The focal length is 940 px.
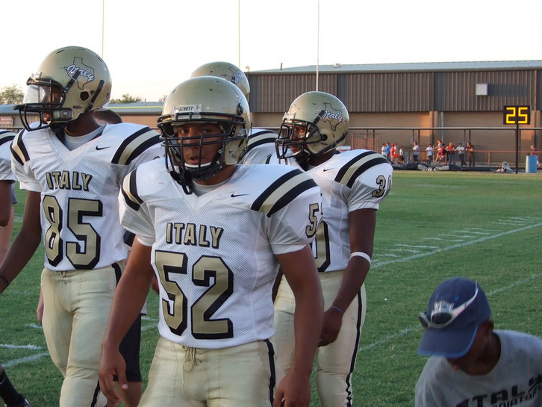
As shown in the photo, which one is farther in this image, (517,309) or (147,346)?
(517,309)

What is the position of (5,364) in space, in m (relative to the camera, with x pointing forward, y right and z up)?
(6.41, -1.84, -1.11)

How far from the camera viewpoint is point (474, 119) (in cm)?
4461

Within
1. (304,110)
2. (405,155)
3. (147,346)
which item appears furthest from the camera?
(405,155)

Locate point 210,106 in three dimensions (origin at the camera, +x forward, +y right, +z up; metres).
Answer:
(3.09, -0.20, 0.32)

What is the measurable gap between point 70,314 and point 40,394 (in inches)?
80.6

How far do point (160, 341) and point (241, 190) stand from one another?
597mm

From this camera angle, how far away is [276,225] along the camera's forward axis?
2991mm

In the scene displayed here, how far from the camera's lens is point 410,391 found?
5.88 metres

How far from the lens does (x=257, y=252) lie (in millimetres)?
3022

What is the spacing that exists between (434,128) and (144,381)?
3426 centimetres

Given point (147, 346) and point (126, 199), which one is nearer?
point (126, 199)

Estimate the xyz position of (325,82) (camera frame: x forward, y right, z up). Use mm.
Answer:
(46492, 2643, 5865)

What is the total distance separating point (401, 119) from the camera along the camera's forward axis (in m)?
45.9

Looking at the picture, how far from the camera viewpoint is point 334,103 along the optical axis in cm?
453

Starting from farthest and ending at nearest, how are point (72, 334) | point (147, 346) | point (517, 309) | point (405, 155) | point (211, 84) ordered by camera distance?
point (405, 155), point (517, 309), point (147, 346), point (72, 334), point (211, 84)

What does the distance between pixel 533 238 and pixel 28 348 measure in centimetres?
965

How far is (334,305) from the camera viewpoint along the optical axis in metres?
3.99

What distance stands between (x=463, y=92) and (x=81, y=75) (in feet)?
137

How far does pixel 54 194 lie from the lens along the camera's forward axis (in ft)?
12.8

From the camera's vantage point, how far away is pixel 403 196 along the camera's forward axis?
899 inches

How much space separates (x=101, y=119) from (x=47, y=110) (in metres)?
1.21

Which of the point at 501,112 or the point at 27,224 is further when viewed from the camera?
the point at 501,112
